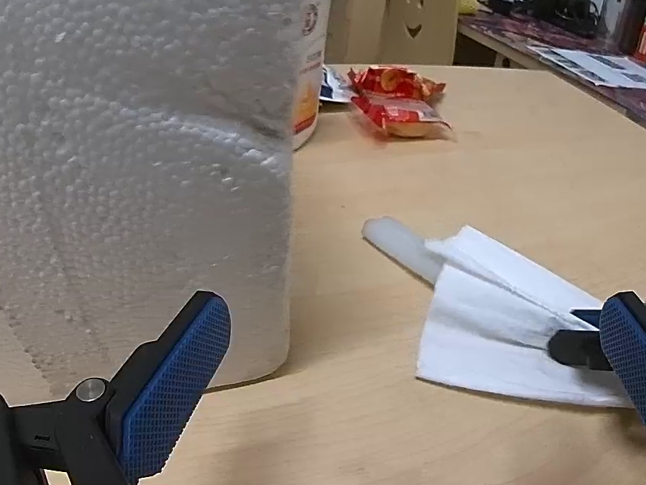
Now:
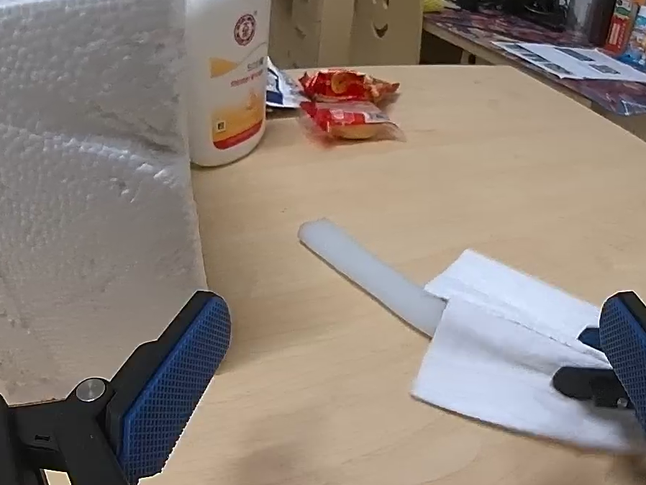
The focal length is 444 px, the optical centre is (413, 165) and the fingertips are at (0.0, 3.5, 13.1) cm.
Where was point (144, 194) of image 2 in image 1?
[247, 183]
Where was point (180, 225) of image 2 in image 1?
[279, 218]
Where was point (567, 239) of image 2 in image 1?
[614, 245]
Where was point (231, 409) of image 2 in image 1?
[299, 410]
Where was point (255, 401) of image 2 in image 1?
[324, 402]
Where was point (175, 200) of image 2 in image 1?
[279, 191]
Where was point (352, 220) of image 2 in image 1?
[413, 219]
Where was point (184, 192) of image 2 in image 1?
[288, 183]
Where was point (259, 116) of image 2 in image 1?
[313, 110]
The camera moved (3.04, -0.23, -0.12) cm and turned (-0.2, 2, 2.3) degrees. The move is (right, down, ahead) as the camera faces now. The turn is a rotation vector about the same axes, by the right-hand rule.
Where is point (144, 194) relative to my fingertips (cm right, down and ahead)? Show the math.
In image 1: (247, 183)
Lens distortion: too large to triangulate
Estimated depth ≈ 11.2 cm
Right of the camera ≈ -7.8 cm
Down from the camera ≈ 0.8 cm
Offset = (right, down, depth) − fingertips = (-7.8, 0.8, 11.2) − (0.0, 3.5, 13.1) = (-7.8, -2.7, -1.9) cm
If I closed now, would that point be between the fingertips? no
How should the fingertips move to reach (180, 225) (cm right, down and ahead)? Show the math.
In image 1: (279, 218)
Lens distortion: too large to triangulate
Estimated depth ≈ 12.4 cm
Right of the camera ≈ -7.3 cm
Down from the camera ≈ 1.9 cm
Offset = (right, down, depth) − fingertips = (-7.3, 1.9, 12.4) − (0.0, 3.5, 13.1) = (-7.3, -1.6, -0.7) cm
If I closed now, would that point be between the fingertips? no
